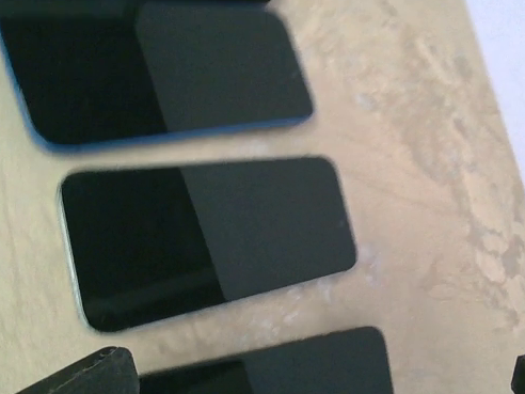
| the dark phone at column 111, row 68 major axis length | 14.3 cm |
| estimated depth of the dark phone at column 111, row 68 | 18.7 cm |
